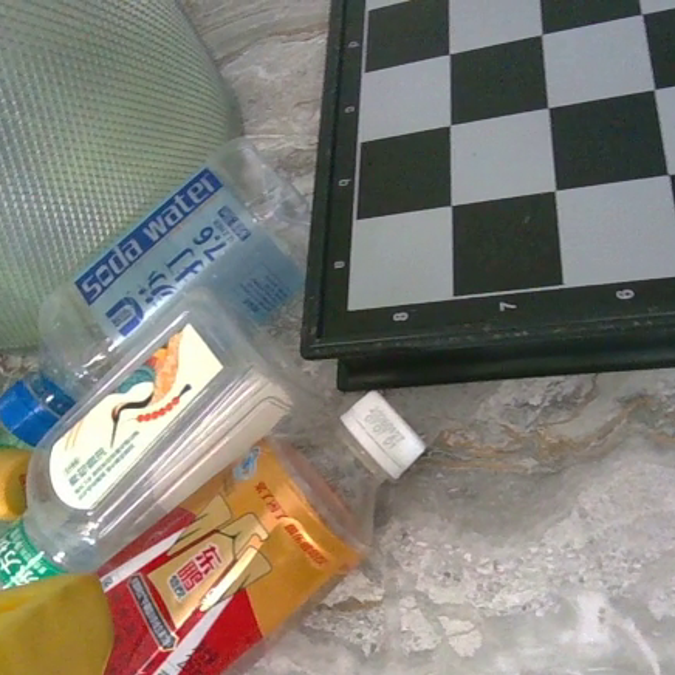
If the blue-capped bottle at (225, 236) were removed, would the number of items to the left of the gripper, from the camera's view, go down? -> Yes.
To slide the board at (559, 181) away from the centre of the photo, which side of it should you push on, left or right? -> Left.
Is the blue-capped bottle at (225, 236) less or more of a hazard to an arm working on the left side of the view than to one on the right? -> More.
